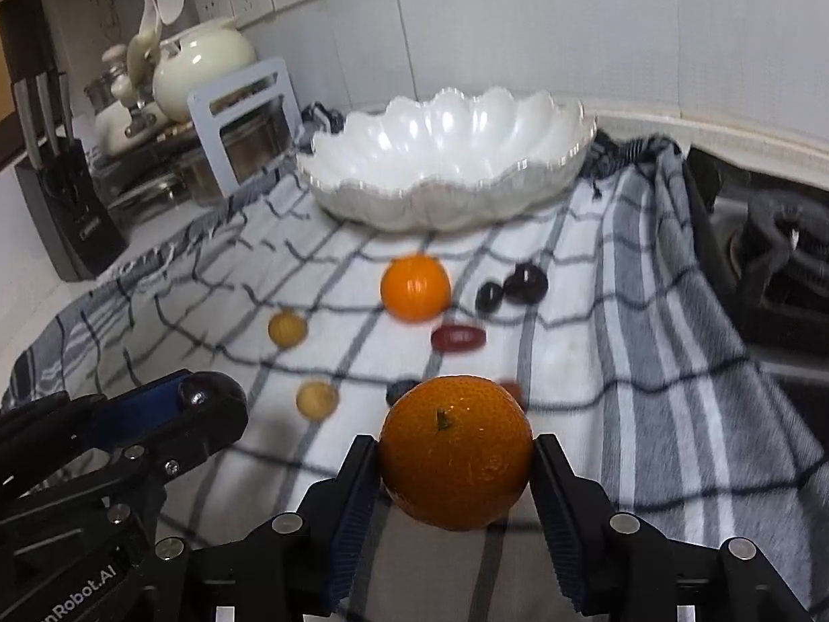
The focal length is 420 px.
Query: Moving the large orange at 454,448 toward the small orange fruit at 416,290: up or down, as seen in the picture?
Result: up
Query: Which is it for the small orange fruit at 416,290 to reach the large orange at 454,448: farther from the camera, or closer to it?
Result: closer
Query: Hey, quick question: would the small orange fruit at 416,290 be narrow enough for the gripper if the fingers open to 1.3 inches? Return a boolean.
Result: false
